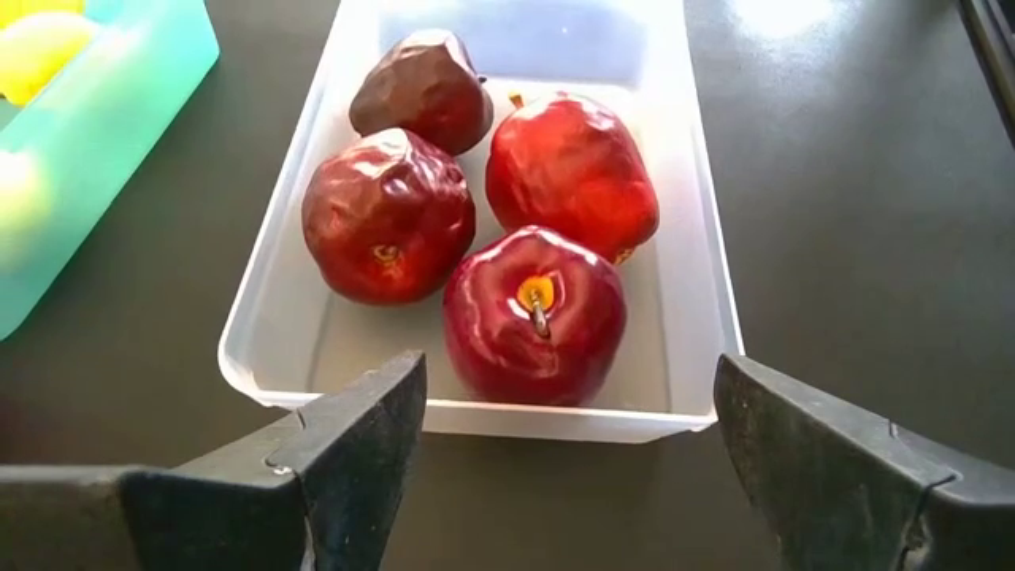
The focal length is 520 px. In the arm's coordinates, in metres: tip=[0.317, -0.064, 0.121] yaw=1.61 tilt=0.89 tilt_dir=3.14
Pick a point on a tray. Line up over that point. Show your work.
Tray: pixel (478, 416)
Where the gripper would land: (523, 490)
Gap right in the image ≈ -0.019 m
Gap up in the image ≈ 0.019 m
Image right, in the arm's axes = (cos(yaw), sin(yaw)) = (cos(1.61), sin(1.61)) = (-0.039, 0.999)
Image up, in the arm's axes = (-sin(yaw), cos(yaw)) = (-0.999, -0.039)
Move = gap right * image right + gap up * image up = -0.019 * (-0.039, 0.999) + 0.019 * (-0.999, -0.039) = (-0.018, -0.020) m
New position = tip + move = (0.317, -0.064) + (-0.018, -0.020) = (0.299, -0.084) m
Distance to move = sqrt((-0.018)^2 + (-0.020)^2) = 0.027 m
Lined up before the move (within 0.02 m)? 0.027 >= 0.02, so no
